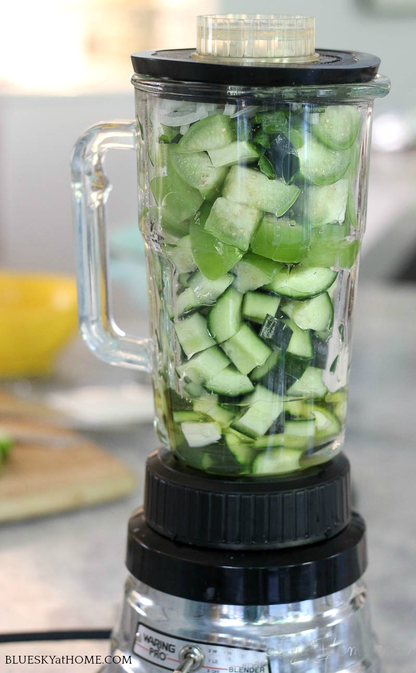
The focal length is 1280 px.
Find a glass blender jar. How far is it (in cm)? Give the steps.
Pixel: (241, 240)
Edges: (234, 472), (245, 18)
Span in the image = √((245 − 234)² + (472 − 18)²) = 454 px
Real span ≈ 22.5 cm
Distance = focal length × real span / span in the image = 1280 × 22.5 / 454 = 63.4 cm
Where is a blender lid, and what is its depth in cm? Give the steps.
Pixel: (258, 54)
Edges: (133, 54), (379, 59)
Span in the image = √((379 − 133)² + (59 − 54)²) = 246 px
Real span ≈ 11.9 cm
Distance = focal length × real span / span in the image = 1280 × 11.9 / 246 = 61.9 cm
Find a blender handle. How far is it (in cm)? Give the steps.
Pixel: (98, 246)
Edges: (91, 127), (107, 361)
Span in the image = √((107 − 91)² + (361 − 127)²) = 235 px
Real span ≈ 13.2 cm
Distance = focal length × real span / span in the image = 1280 × 13.2 / 235 = 71.9 cm
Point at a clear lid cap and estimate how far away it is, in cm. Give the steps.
Pixel: (255, 38)
Edges: (197, 37), (314, 39)
Span in the image = √((314 − 197)² + (39 − 37)²) = 117 px
Real span ≈ 5.7 cm
Distance = focal length × real span / span in the image = 1280 × 5.7 / 117 = 62.4 cm
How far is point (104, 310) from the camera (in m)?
0.737
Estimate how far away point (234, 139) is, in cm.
61.0
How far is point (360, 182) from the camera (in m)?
0.654
